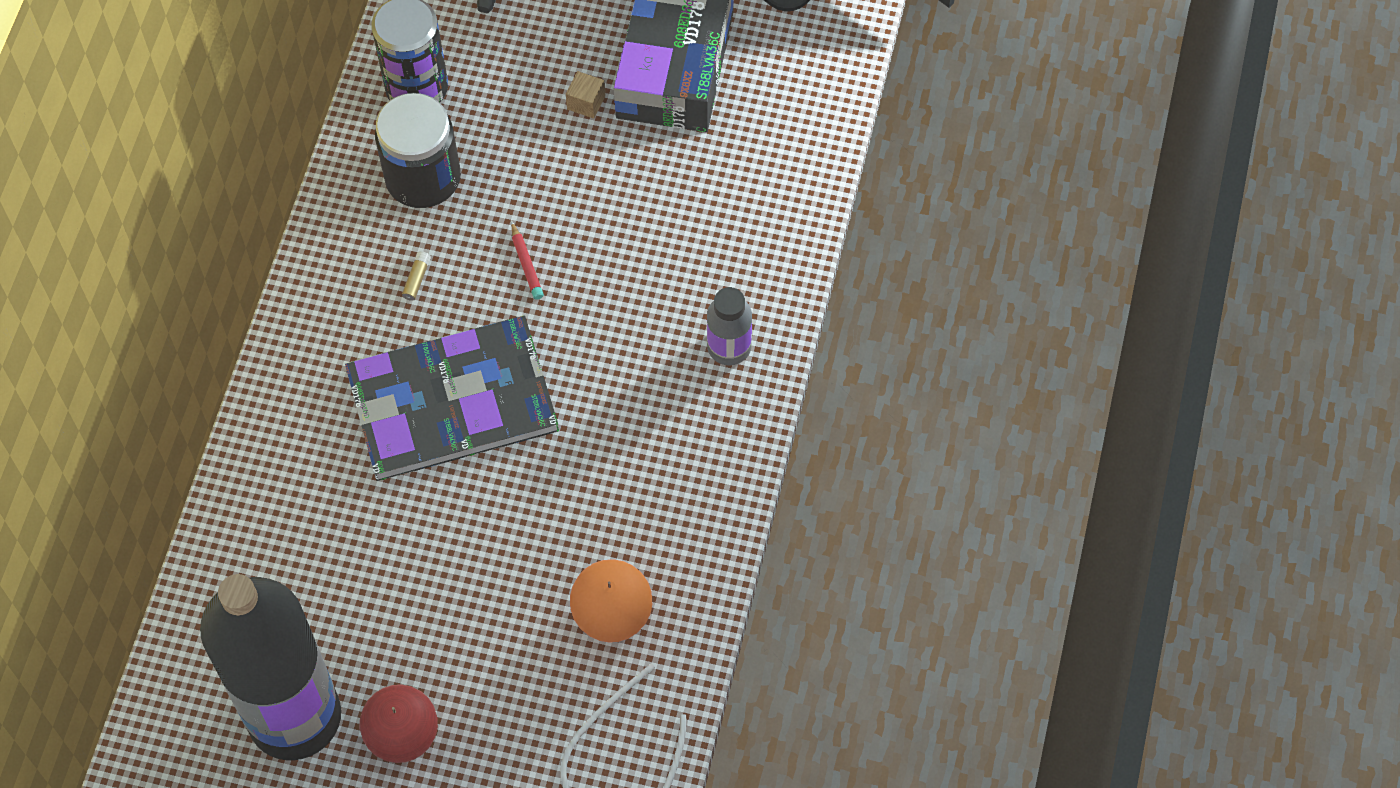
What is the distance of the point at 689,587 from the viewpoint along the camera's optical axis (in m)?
2.44

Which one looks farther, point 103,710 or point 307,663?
point 103,710

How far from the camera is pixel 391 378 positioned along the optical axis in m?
2.52

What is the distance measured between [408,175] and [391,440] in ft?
0.89

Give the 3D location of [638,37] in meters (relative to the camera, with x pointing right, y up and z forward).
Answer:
(-0.063, 0.366, 2.637)

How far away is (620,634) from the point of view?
2369mm

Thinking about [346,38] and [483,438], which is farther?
[346,38]

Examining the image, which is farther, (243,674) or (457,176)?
(457,176)

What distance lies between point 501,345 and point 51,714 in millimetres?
613

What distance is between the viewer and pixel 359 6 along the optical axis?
3199 millimetres

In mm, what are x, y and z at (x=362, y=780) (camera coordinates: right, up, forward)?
(-309, -354, 2355)

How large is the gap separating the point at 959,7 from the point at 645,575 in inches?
58.22

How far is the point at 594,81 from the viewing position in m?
2.65

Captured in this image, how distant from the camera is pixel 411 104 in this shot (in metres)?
2.55

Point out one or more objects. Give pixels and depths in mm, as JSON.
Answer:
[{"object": "jar", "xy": [417, 150], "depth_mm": 2525}]

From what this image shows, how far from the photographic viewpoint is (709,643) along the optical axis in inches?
94.89

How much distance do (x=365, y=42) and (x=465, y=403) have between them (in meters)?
0.45

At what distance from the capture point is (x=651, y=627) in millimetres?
2418
